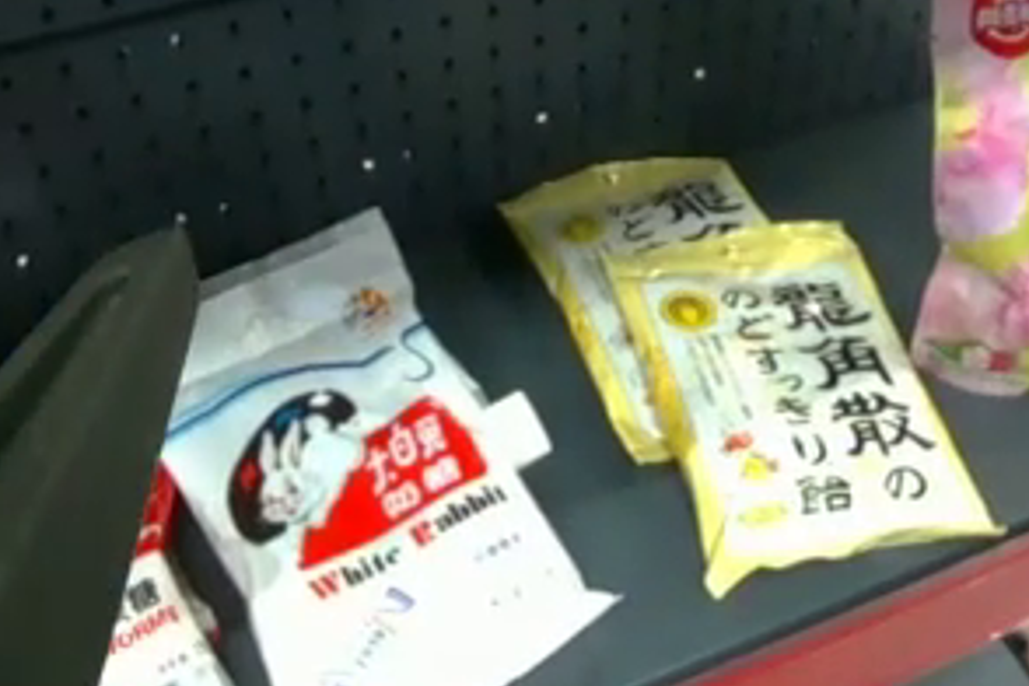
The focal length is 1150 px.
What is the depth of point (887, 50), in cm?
67.8
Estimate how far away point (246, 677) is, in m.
0.45
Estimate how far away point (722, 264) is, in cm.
57.9
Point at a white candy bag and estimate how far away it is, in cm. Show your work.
Location: (397, 561)
Edge pixels: (229, 570), (478, 420)
Size in the image = √((478 − 229)² + (570 − 420)²) = 291 px
Real size ≈ 11.6 cm
Depth = focal length × real size / size in the image = 1150 × 11.6 / 291 = 45.8 cm
